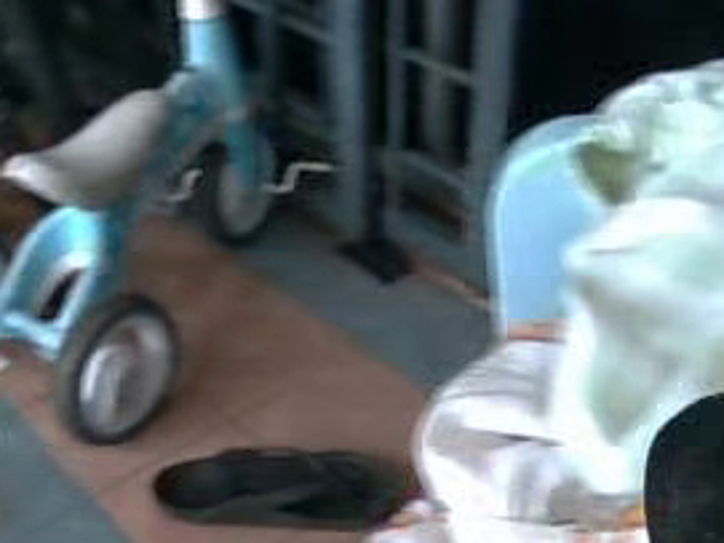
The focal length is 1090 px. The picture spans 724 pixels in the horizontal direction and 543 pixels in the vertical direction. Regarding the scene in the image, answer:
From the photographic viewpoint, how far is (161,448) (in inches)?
44.08

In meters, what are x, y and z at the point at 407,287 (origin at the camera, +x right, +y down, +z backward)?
(0.051, 0.022, -1.318)

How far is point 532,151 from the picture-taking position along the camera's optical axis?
0.426 metres

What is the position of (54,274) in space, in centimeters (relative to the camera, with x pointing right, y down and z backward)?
(-34.2, 0.3, -117.7)

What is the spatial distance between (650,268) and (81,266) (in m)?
0.933

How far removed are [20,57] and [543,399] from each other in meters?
1.124

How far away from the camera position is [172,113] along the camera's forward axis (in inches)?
47.67

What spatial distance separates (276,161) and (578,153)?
101.1 cm

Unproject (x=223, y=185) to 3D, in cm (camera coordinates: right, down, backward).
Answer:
(-17.2, -10.2, -132.3)

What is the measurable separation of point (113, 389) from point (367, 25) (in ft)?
1.586

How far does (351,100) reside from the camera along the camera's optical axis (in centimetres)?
126.6

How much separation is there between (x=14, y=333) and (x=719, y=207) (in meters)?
0.989

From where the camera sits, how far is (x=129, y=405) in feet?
3.634

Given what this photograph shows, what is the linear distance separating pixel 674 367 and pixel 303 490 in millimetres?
787

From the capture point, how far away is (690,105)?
1.233 ft

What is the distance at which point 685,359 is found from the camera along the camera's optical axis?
0.288m

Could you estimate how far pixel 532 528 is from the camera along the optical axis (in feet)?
0.929

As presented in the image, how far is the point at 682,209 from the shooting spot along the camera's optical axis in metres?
0.314
